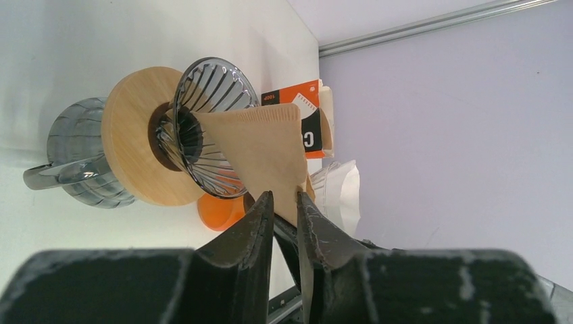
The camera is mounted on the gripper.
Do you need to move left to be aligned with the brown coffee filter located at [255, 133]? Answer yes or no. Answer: yes
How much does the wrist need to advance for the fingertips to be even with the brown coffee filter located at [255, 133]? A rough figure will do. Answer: 0.03 m
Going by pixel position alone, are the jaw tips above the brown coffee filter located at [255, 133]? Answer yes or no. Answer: no
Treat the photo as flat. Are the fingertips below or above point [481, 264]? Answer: above
